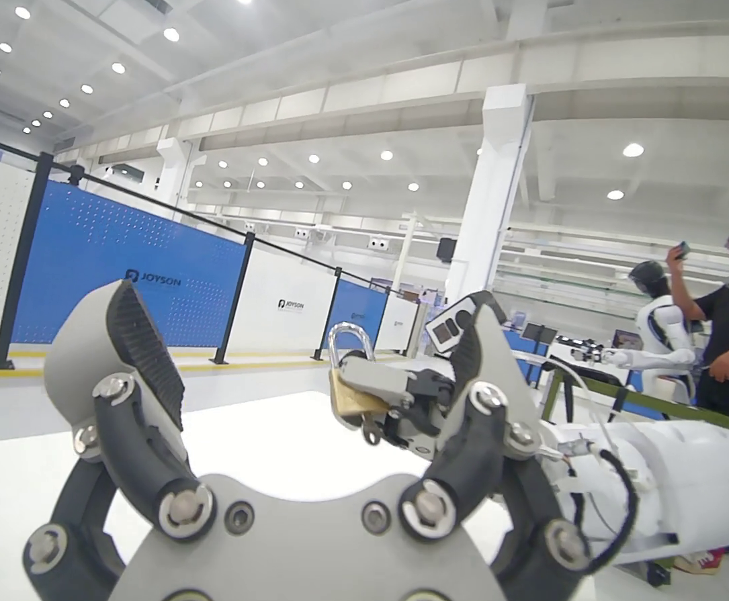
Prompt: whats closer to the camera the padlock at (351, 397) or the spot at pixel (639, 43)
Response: The padlock at (351, 397).

